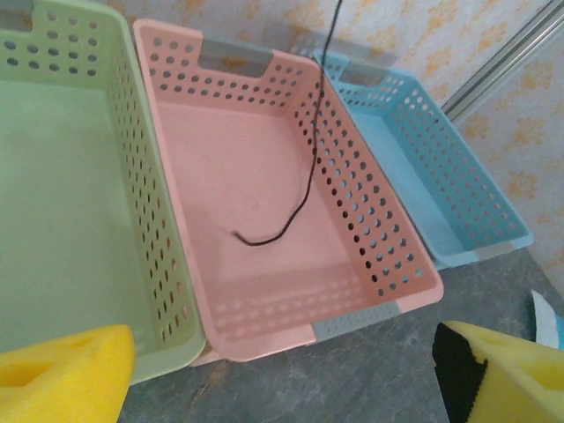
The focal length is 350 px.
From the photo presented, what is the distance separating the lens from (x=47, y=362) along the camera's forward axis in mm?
71

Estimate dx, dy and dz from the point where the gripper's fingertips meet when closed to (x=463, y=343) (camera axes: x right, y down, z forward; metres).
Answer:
(0.041, -0.005, -0.015)

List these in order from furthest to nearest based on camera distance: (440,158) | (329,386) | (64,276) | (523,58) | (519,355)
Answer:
(523,58) > (440,158) > (329,386) > (64,276) > (519,355)

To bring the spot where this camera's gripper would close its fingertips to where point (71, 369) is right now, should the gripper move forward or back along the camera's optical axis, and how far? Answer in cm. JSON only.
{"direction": "back", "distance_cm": 2.4}

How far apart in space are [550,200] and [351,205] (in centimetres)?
45.4

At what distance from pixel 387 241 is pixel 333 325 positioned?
142 millimetres

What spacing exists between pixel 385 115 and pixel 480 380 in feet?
1.810

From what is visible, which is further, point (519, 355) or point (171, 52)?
point (171, 52)

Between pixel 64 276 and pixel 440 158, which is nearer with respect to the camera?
pixel 64 276

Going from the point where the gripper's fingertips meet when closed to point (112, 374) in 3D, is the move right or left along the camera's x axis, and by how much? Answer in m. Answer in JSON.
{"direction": "left", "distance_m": 0.042}

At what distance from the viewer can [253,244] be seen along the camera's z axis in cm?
32.1

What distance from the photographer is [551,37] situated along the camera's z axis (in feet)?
1.866

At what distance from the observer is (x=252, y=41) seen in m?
0.429

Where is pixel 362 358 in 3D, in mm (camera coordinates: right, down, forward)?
(77, 132, 313)

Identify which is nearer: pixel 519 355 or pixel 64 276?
pixel 519 355

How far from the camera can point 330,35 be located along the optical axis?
0.453 m

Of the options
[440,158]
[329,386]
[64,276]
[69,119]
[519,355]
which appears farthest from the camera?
[440,158]

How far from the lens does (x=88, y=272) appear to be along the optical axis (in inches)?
9.74

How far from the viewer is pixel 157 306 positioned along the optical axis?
23.7cm

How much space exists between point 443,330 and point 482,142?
0.713m

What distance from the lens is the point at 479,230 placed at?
46.1cm

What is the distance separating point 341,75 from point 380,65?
2.68 inches

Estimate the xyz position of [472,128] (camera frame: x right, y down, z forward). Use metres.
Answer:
(0.392, -0.169, 0.692)

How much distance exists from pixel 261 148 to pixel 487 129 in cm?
51.2

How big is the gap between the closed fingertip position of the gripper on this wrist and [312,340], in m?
0.119

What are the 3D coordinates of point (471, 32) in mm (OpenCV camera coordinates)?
(311, -290, 552)

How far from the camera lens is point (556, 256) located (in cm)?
59.1
